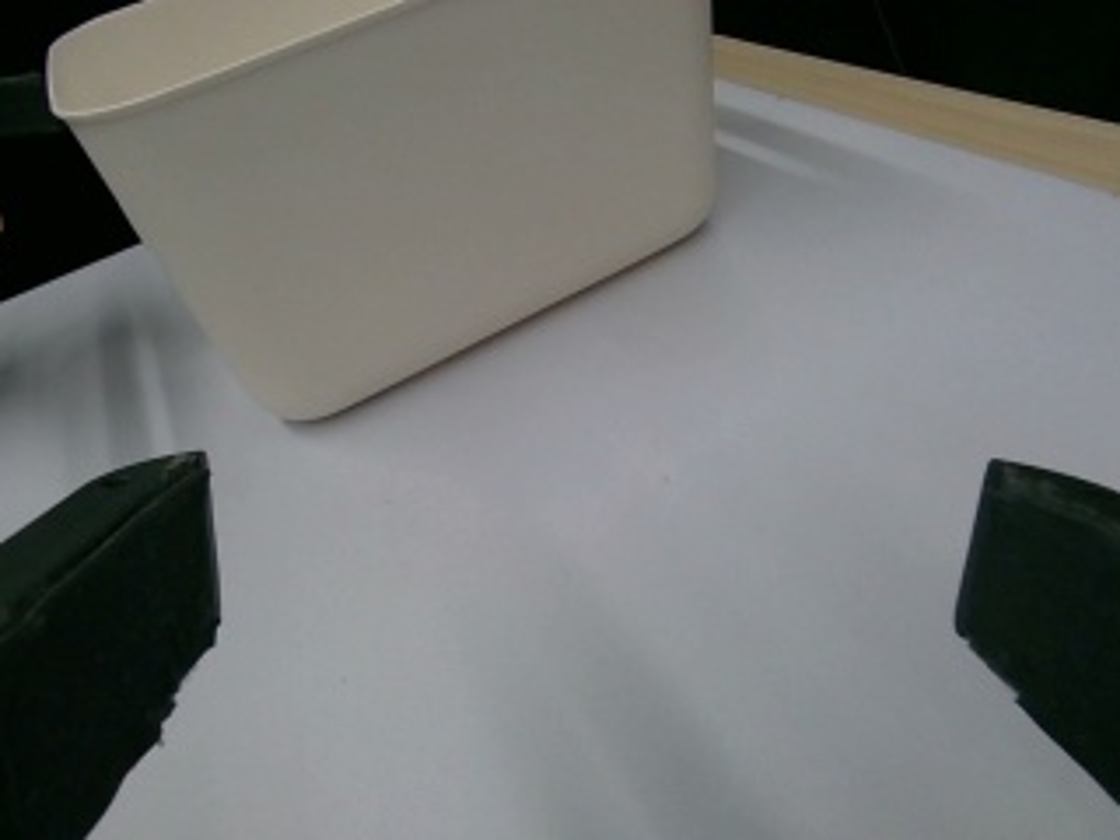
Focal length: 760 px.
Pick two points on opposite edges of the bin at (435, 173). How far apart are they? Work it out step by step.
Real size ≈ 24.5 cm
Edge pixels: (124, 209), (708, 209)
Apparent size = 708 − 124 = 584 px
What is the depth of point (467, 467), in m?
0.29
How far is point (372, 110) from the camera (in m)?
0.26
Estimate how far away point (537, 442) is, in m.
0.29
